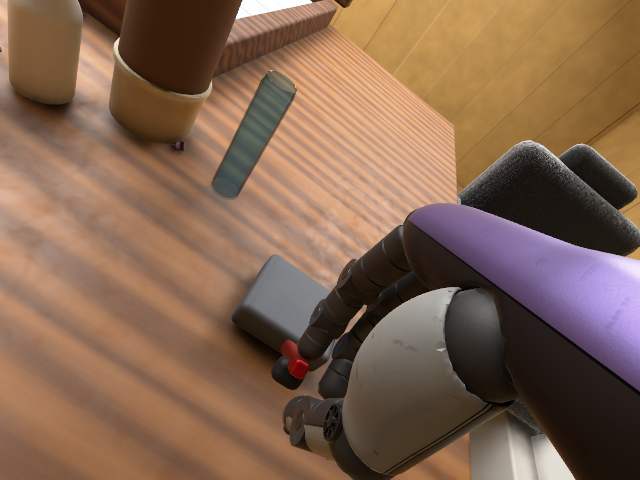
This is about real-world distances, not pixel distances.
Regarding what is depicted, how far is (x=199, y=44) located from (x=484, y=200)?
107.1 centimetres

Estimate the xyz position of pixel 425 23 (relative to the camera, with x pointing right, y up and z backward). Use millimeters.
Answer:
(816, 1674, -2744)

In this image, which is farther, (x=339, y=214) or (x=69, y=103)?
(x=339, y=214)

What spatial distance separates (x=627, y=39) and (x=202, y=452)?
3499mm

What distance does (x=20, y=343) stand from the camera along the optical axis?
0.297 meters

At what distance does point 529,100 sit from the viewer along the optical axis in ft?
9.348

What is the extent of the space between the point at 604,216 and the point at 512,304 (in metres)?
1.352

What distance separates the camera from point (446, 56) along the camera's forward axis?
283.2cm

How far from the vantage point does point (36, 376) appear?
290 millimetres

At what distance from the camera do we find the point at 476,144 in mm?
3156

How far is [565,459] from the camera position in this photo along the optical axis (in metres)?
0.087

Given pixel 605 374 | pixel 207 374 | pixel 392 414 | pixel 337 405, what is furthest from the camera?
pixel 207 374

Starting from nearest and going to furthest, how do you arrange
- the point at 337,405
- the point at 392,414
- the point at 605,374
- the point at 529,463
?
1. the point at 605,374
2. the point at 392,414
3. the point at 337,405
4. the point at 529,463

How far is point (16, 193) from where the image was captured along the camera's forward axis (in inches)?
14.50

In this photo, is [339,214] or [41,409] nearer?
[41,409]

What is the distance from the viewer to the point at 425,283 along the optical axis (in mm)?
186

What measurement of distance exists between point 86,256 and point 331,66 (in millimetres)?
1002

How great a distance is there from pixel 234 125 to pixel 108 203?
302mm

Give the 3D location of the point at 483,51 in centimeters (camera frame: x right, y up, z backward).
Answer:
(126.5, 145.8, -274.5)

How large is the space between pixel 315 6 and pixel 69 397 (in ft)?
4.166

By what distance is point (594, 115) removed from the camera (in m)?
2.787

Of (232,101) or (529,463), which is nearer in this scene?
(232,101)

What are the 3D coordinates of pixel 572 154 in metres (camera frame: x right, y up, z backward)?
(0.804, 0.272, -1.131)
